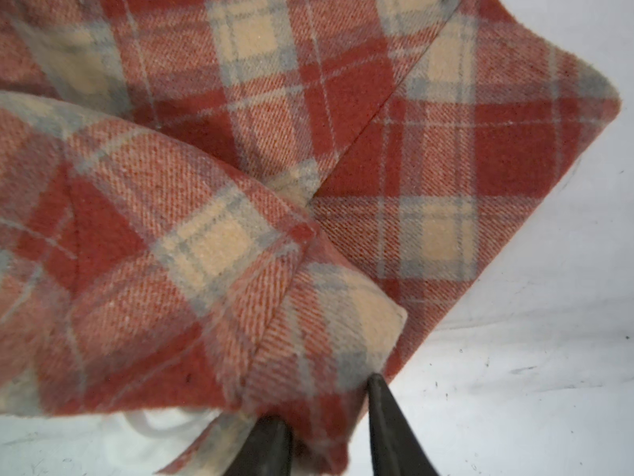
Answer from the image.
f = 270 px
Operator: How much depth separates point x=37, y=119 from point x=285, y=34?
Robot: approximately 3.2 cm
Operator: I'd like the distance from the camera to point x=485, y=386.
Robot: approximately 15.6 cm
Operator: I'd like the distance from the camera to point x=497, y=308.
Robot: approximately 15.4 cm
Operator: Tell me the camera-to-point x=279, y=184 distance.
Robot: approximately 14.9 cm
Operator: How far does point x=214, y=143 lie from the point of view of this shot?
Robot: approximately 15.0 cm
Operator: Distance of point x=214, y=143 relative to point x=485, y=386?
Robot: approximately 20.7 cm
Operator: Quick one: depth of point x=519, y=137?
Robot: approximately 14.3 cm
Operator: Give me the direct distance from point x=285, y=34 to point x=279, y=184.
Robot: approximately 7.9 cm
